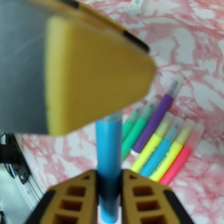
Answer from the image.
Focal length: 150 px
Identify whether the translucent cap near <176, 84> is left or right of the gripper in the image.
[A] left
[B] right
B
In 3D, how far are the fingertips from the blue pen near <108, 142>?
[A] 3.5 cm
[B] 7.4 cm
A
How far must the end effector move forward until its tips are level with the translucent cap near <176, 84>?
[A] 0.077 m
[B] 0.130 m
B
